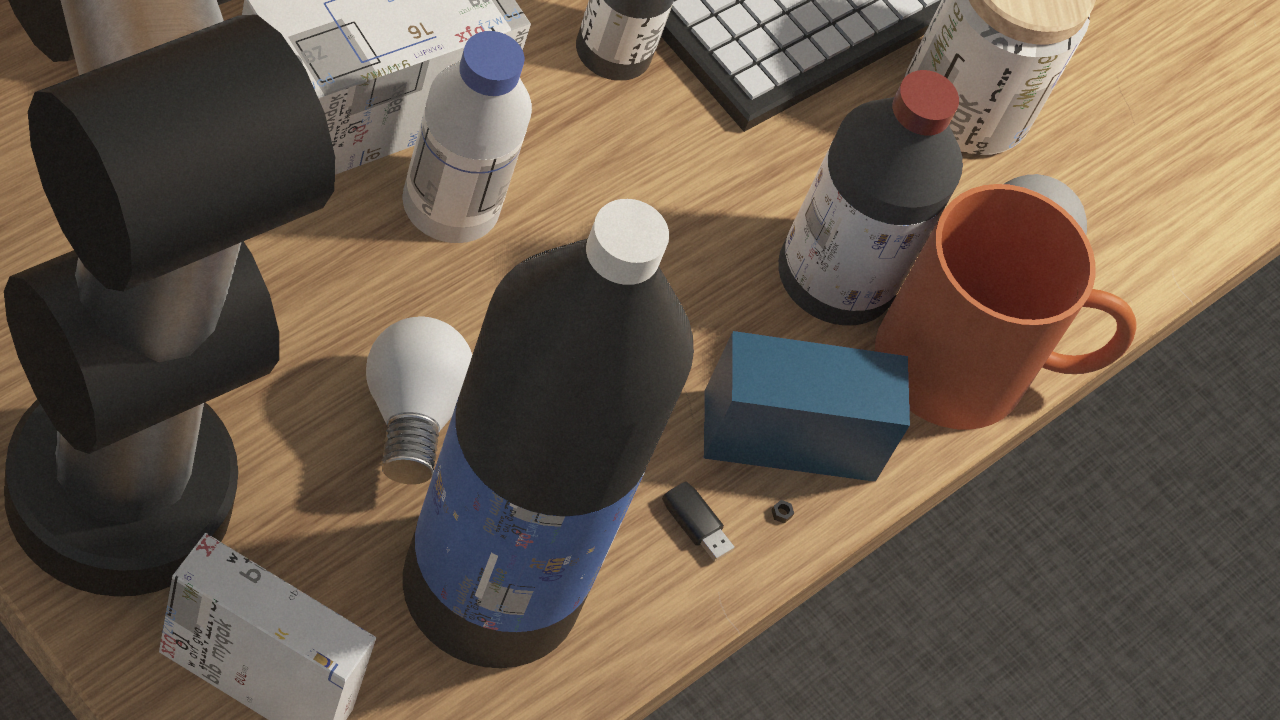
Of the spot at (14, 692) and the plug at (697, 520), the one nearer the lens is the plug at (697, 520).
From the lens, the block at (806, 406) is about 137 cm away.
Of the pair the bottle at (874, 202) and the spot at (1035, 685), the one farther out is the spot at (1035, 685).
